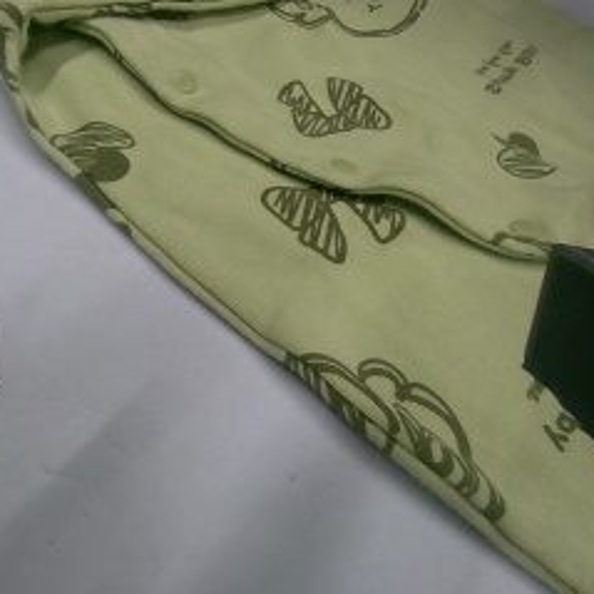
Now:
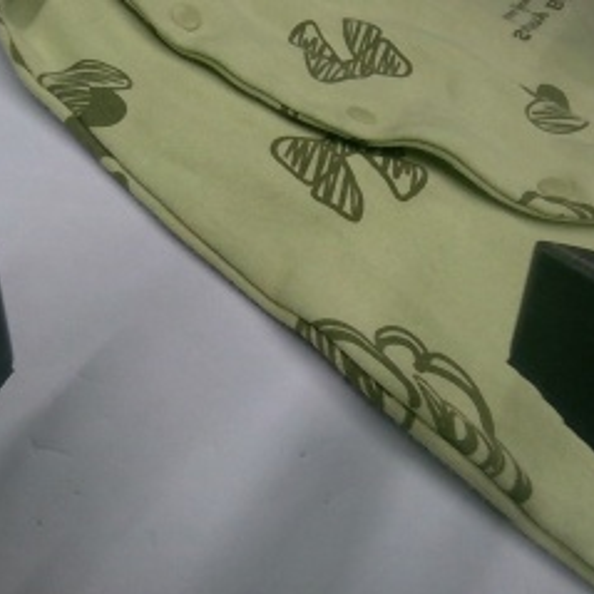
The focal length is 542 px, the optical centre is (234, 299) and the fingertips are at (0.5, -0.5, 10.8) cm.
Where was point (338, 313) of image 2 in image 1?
[323, 347]
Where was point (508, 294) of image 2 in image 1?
[482, 328]
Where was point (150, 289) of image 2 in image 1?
[150, 328]
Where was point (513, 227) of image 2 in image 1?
[486, 265]
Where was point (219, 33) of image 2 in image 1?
[214, 95]
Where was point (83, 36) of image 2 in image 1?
[90, 100]
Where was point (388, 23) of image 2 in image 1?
[369, 81]
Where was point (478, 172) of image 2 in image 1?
[452, 216]
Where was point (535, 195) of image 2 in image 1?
[506, 235]
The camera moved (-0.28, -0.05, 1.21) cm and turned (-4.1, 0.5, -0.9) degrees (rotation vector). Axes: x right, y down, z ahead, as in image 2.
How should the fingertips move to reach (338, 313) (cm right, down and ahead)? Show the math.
Match in image 1: (323, 347)
Lens distortion: small
Corrected for the turn = (323, 347) rotated by (4.1, -0.5, 0.9) degrees = (317, 309)
Parallax in x = 317 - 338 = -21 px
Pixels from centre = 317 - 234 = 83 px
Depth = (focal length · move right - pixels from centre · move ahead) / parallax = (542 · (-0.28) - 83 · 1.21) / (-21) = (-151.76 - 100.43) / (-21) = -252.19 / (-21) = 12.0 cm
Right of the camera = (x - centre x) · depth / focal length = (338 - 234) · 12.0 / 542 = 2.3 cm
Down from the camera = (y - centre y) · depth / focal length = (313 - 299) · 12.0 / 542 = 0.3 cm
Offset = (right, down, depth) - fingertips = (2.3, 0.3, 12.0) - (0.5, -0.5, 10.8) = (1.8, 0.8, 1.2) cm
If I closed now, would that point be between the fingertips? maybe
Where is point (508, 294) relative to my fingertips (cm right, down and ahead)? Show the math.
Match in image 1: (482, 328)
Lens distortion: small
Corrected for the turn = (482, 328) rotated by (4.1, -0.5, 0.9) degrees = (476, 293)
Parallax in x = 476 - 508 = -32 px
Pixels from centre = 476 - 234 = 242 px
Depth = (focal length · move right - pixels from centre · move ahead) / parallax = (542 · (-0.28) - 242 · 1.21) / (-32) = (-151.76 - 292.82) / (-32) = -444.58 / (-32) = 13.9 cm
Right of the camera = (x - centre x) · depth / focal length = (508 - 234) · 13.9 / 542 = 7.0 cm
Down from the camera = (y - centre y) · depth / focal length = (294 - 299) · 13.9 / 542 = -0.1 cm
Offset = (right, down, depth) - fingertips = (7.0, -0.1, 13.9) - (0.5, -0.5, 10.8) = (6.5, 0.4, 3.1) cm
If I closed now, would that point be between the fingertips? no
